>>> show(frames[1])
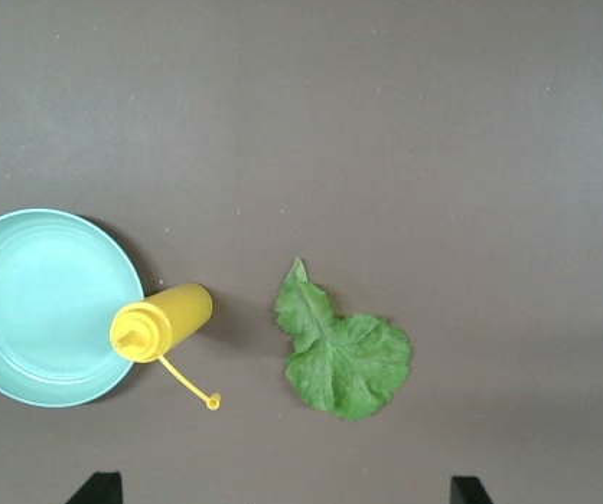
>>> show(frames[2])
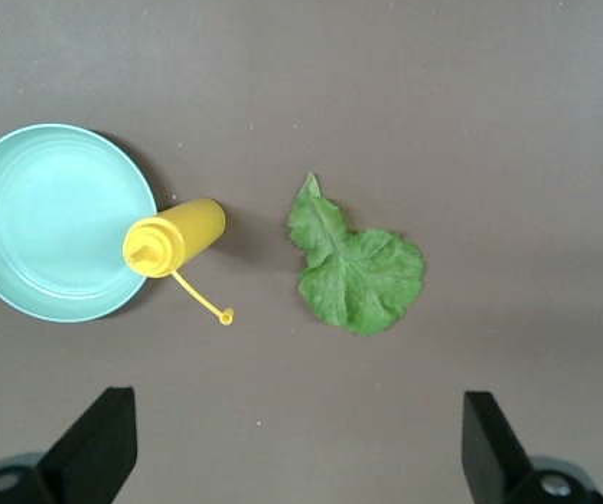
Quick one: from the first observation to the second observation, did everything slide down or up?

Up.

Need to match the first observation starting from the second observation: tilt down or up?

Up.

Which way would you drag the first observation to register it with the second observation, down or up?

Up.

